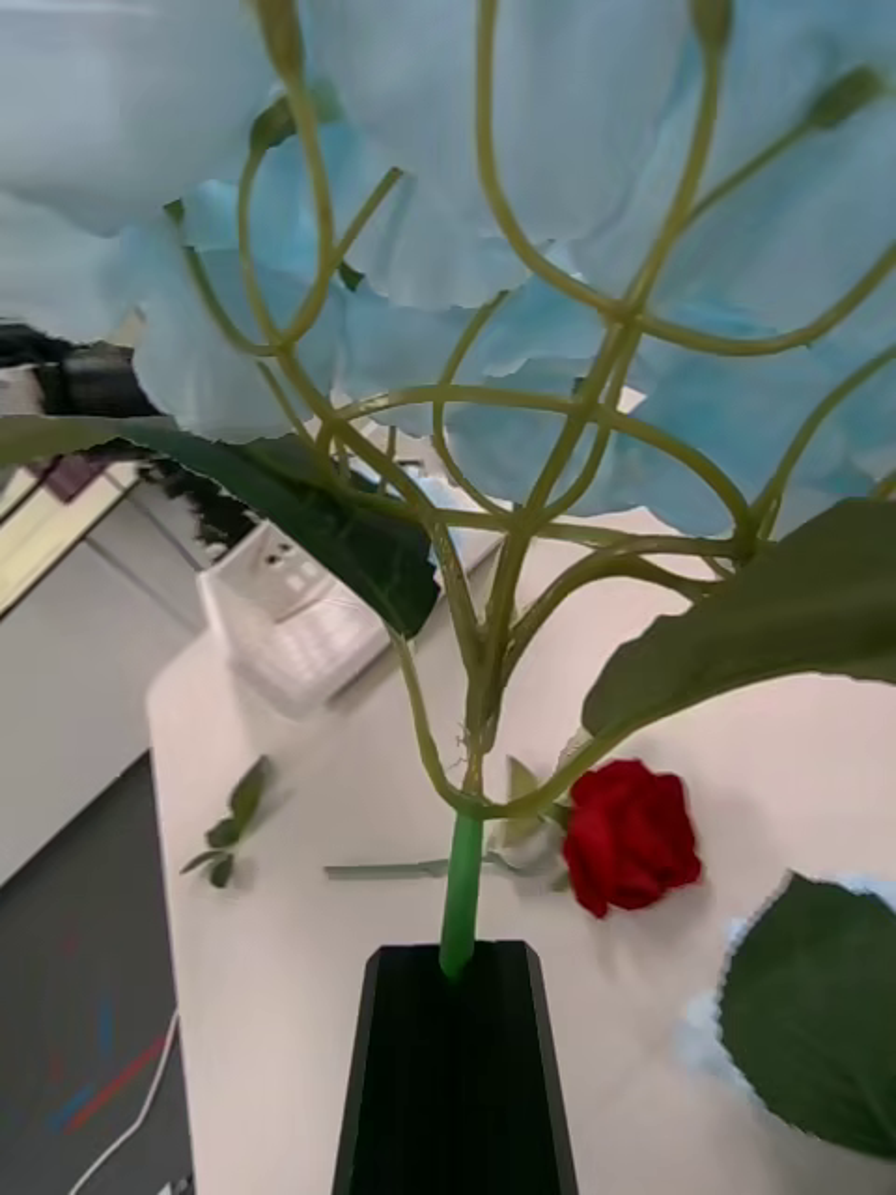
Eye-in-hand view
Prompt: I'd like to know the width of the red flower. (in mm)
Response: 76 mm

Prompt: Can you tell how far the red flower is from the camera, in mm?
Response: 392 mm

